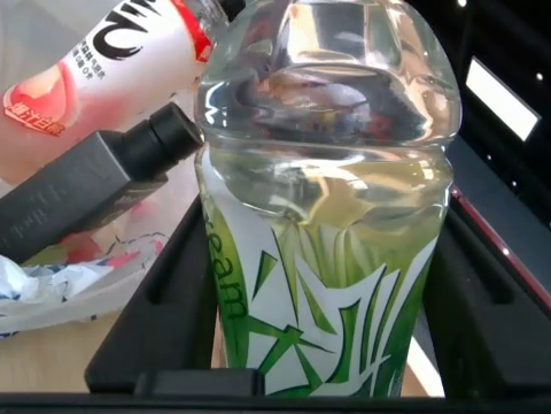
Question: Can you tell how far pixel (41, 199) is from the camera? In m, please.
Answer: 0.212 m

Question: Measure how far pixel (41, 199) and pixel (25, 205) are from each other. In m, please.
Answer: 0.010 m

Question: Tell me the distance from the camera to pixel (99, 148). In m, please.
Answer: 0.209 m

Question: How long would a straight line from pixel (175, 64) to pixel (18, 89) be? In m, please.
Answer: 0.110 m

Question: What is the distance between pixel (99, 148) and pixel (107, 31), measured point to point? In m, please.
Answer: 0.101 m

Question: depth of pixel (175, 64)
In m, please.
Answer: 0.268 m

Question: Is pixel (18, 89) further away from the camera than pixel (25, 205)? Yes or no?
Answer: yes

